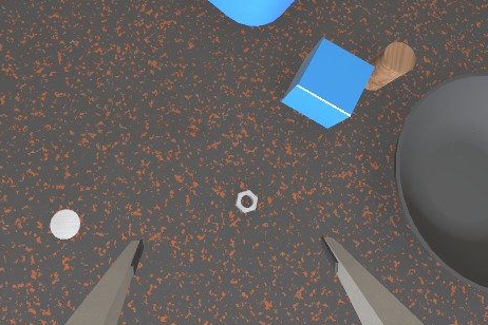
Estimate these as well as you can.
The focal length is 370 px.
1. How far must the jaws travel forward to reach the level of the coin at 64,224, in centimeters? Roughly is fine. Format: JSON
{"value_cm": 13}
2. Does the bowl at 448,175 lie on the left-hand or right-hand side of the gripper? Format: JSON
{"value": "right"}
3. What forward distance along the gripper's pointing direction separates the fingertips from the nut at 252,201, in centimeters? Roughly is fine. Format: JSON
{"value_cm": 14}
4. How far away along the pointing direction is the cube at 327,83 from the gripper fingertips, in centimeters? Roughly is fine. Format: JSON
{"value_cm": 14}
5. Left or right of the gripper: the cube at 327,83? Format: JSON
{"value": "right"}
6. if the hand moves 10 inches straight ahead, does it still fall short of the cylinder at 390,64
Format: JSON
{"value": false}
